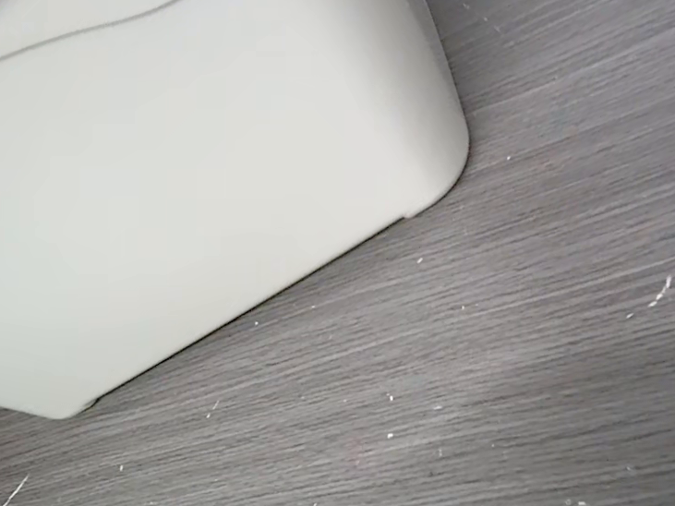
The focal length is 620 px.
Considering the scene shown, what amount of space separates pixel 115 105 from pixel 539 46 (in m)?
0.182

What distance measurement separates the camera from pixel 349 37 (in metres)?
0.207

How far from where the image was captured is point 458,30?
32.9 cm

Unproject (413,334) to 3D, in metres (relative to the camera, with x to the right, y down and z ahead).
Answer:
(0.032, 0.031, 0.251)

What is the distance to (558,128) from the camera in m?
0.257

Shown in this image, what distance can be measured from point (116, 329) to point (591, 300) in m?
0.204

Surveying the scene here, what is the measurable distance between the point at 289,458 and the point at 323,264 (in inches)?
3.21

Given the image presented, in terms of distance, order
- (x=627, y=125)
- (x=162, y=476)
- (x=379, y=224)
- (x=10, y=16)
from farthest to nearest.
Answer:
(x=162, y=476), (x=379, y=224), (x=627, y=125), (x=10, y=16)

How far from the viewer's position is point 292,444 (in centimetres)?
26.4

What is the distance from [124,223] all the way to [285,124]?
0.226 ft

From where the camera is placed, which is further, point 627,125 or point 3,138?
point 627,125

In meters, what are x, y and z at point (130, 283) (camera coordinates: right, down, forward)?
(-0.079, 0.013, 0.271)

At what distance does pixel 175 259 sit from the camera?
0.265 m

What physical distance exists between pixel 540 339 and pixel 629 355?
3.3 cm

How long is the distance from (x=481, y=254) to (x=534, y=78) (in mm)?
85

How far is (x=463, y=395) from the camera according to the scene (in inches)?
8.80

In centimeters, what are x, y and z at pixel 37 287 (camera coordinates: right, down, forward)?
(-10.9, 1.5, 26.5)

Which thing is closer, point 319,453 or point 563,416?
point 563,416

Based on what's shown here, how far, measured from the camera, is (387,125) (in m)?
0.234

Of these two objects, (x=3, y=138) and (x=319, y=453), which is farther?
(x=319, y=453)

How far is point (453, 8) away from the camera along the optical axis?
0.342 meters

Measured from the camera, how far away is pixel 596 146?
9.46 inches

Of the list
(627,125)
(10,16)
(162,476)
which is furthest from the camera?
(162,476)
